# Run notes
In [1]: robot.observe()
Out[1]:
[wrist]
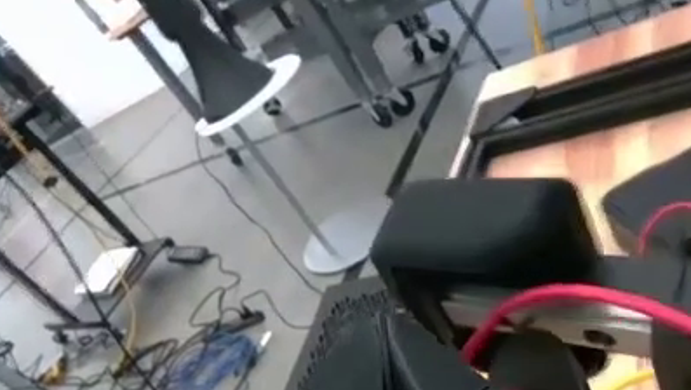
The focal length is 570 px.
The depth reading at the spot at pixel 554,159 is 500 mm.
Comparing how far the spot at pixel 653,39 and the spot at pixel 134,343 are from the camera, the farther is the spot at pixel 134,343.
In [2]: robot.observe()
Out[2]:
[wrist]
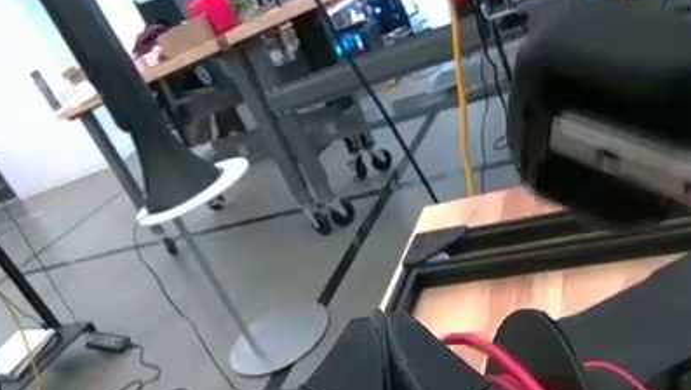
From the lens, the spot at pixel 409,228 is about 2346 mm away.
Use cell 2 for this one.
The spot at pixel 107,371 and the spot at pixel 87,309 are 818 mm apart.
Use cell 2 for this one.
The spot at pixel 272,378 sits 1802 mm from the camera.
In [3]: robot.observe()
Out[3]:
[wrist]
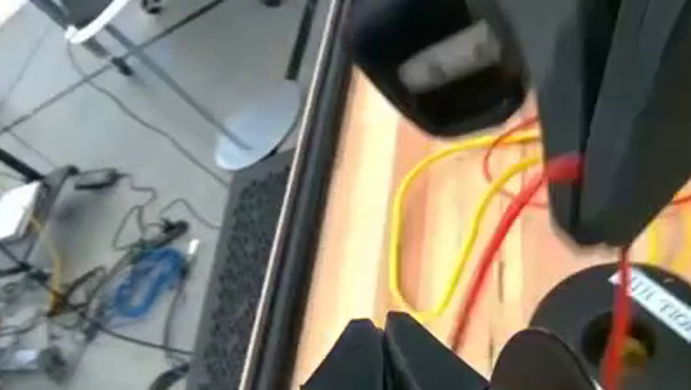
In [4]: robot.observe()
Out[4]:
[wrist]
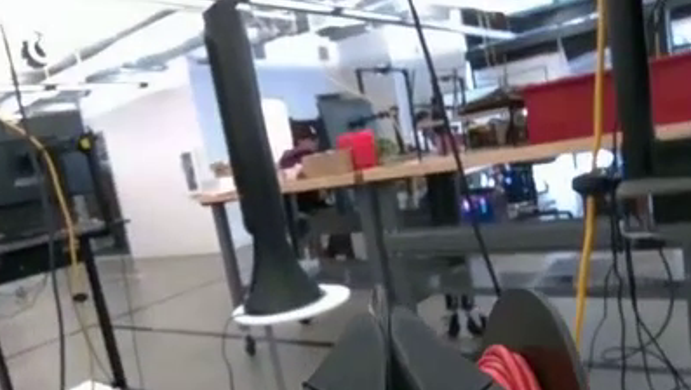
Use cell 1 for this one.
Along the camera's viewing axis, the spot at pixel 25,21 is 5221 mm out.
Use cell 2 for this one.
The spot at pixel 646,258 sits 479 mm from the camera.
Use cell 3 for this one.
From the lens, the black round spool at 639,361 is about 205 mm away.
